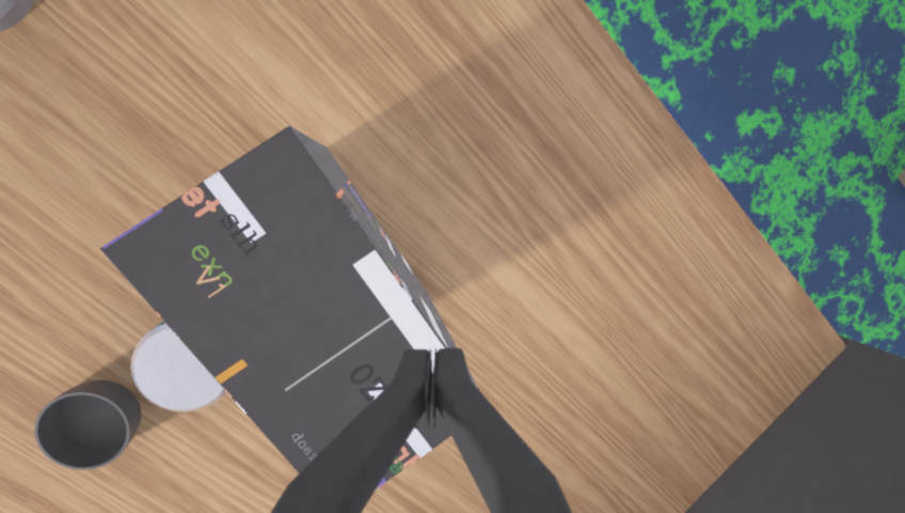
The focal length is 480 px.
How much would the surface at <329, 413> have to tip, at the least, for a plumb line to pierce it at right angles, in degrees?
0 degrees.
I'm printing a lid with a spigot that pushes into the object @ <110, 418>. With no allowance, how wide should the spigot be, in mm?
69 mm.
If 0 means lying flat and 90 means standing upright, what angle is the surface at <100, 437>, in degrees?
0 degrees.
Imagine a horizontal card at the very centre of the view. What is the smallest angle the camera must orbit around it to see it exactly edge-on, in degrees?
75 degrees.
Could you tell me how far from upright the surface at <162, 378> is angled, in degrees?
90 degrees.
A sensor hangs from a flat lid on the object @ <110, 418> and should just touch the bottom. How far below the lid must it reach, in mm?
29 mm.
